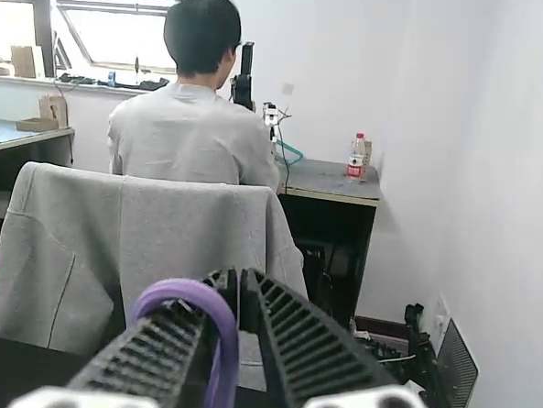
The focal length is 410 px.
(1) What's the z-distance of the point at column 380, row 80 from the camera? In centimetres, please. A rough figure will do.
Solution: About 187 cm.
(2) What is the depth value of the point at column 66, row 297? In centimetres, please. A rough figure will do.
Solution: About 74 cm.
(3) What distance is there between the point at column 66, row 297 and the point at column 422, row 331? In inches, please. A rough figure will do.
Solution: About 56 in.
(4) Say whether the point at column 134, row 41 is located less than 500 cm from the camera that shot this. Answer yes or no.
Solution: Yes.
